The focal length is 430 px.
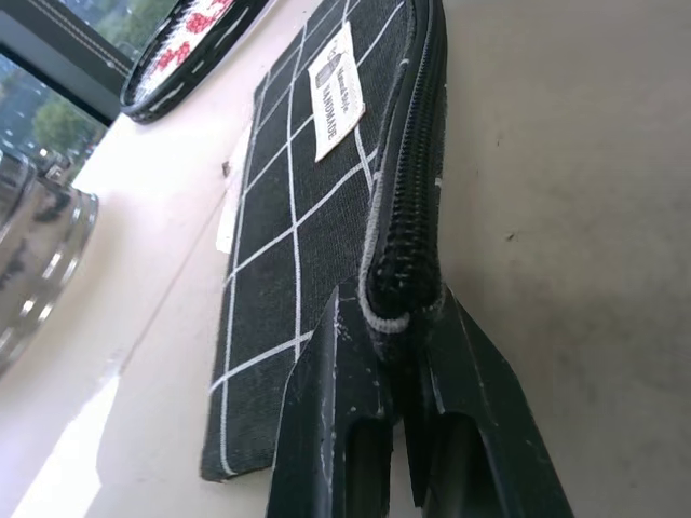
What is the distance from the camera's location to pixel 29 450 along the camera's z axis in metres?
0.25

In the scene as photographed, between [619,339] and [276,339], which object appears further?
[276,339]

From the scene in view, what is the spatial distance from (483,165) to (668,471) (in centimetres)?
8.6

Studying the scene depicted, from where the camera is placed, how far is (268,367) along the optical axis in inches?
5.19

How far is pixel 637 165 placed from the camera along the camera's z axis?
0.10 m

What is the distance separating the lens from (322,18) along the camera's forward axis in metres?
0.21

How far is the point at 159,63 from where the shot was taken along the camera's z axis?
477 mm

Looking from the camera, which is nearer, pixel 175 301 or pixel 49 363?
pixel 175 301

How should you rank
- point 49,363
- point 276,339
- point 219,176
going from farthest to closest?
point 49,363 > point 219,176 > point 276,339

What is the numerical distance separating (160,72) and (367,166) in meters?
0.43

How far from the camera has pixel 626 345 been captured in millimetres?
85

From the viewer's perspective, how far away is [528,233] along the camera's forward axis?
0.356ft

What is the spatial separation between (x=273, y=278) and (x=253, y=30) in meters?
0.32

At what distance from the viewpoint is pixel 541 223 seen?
0.11m

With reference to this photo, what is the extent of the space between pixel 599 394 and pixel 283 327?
0.09m

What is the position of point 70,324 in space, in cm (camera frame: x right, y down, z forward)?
(-20.7, 4.7, 31.5)

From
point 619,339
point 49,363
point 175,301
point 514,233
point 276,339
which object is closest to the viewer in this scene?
point 619,339

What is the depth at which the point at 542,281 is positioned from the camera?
10.1 cm

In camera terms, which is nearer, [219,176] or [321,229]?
[321,229]

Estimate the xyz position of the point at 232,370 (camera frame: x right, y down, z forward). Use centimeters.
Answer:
(-3.9, 3.8, 14.6)

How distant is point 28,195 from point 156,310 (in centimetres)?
18.5

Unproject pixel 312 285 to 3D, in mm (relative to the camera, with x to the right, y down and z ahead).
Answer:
(-10, 7, 128)

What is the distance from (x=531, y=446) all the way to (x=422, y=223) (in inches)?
1.33
